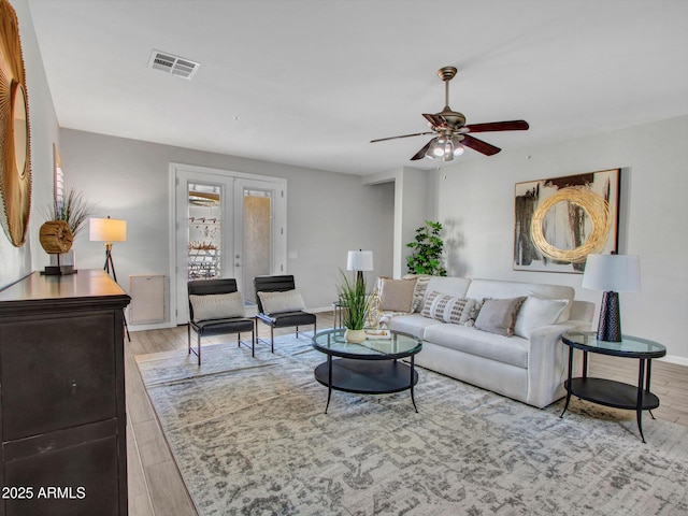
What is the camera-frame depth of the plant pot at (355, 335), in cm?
316.4
